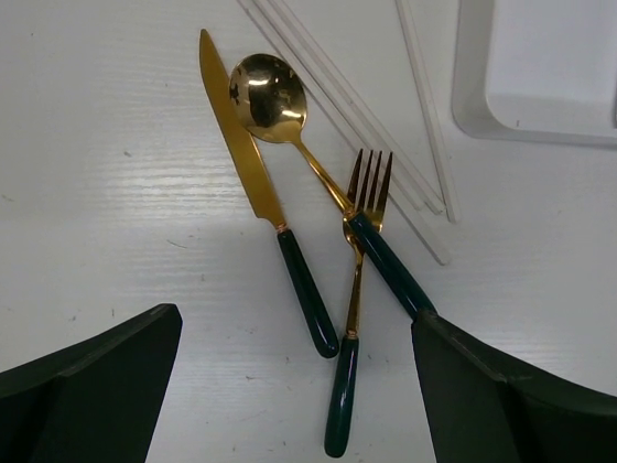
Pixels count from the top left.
**What's the lateral misalignment of the gold fork located at [346, 372] relative to the jaws? (in cm) Answer in JSON. Positive means left.**
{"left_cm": -2.8}

**How far forward until the jaws are level with the gold fork located at [346, 372]? (in cm) Answer in JSON.**
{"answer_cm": 3.8}

**Please estimate the fingertips' distance from the knife located at [242, 149]. (in cm) Answer in JSON.**
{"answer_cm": 12.9}

**How far left/right must the TCP travel to sit in line with the white tray located at [537, 61]? (in cm) Answer in JSON. Positive means left.**
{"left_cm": -13.6}

